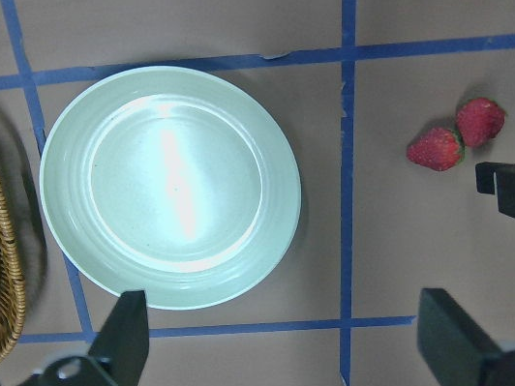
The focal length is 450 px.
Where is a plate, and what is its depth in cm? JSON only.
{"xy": [169, 179], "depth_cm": 35.5}
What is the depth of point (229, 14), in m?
0.317
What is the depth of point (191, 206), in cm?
36.3
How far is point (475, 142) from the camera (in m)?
0.320
